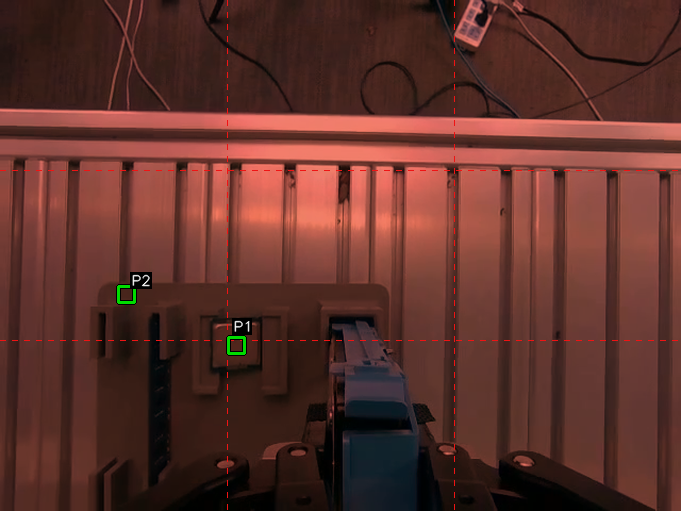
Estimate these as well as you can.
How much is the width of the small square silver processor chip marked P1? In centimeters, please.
3.2
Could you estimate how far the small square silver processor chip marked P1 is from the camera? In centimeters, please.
28.9
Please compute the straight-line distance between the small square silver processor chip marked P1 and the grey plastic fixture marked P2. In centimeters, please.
8.8
